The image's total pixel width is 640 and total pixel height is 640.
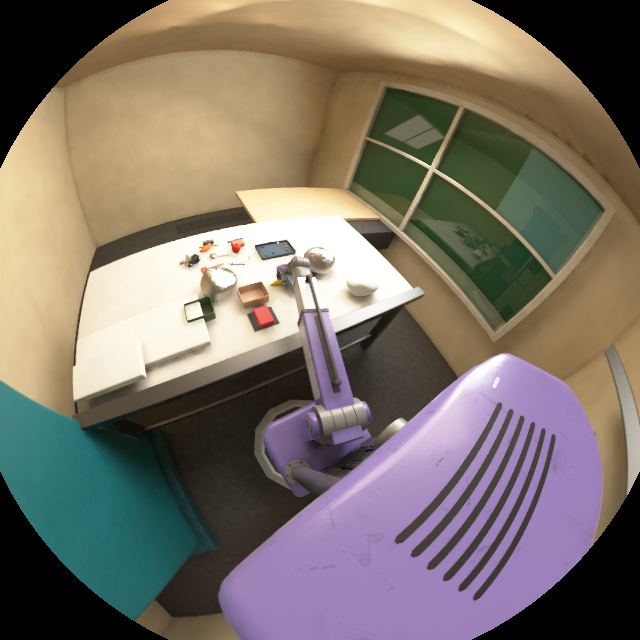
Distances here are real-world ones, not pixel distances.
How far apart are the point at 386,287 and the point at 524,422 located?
1272 mm

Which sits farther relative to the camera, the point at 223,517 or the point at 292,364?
the point at 292,364

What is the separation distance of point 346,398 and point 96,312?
126.9 centimetres

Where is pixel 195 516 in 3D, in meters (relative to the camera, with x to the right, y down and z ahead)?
(-0.762, 1.203, 0.743)

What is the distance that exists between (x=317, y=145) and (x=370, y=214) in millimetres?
1768

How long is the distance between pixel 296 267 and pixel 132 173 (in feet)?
9.377

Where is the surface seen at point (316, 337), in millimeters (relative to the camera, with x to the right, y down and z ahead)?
(-11, 54, 654)

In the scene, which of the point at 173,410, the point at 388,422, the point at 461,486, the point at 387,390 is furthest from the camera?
the point at 387,390

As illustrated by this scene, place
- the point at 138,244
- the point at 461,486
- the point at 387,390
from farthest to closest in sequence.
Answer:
the point at 138,244
the point at 387,390
the point at 461,486

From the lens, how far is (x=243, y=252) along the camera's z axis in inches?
45.18

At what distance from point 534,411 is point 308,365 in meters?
0.624

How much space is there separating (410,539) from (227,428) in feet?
5.064

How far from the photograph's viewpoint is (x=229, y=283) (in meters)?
0.920

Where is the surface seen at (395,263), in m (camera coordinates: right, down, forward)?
(0.881, -0.659, 2.327)

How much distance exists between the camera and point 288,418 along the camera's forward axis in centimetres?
66.7

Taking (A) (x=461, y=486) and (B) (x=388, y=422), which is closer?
(A) (x=461, y=486)

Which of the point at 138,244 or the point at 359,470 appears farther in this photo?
the point at 138,244

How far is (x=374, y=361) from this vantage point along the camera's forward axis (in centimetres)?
186.8

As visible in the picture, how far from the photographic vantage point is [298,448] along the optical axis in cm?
61.3

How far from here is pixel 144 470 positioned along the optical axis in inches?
26.19

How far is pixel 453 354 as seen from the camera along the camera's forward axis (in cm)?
199.1

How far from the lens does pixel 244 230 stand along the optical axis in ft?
4.192

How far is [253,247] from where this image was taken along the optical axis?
3.913 feet
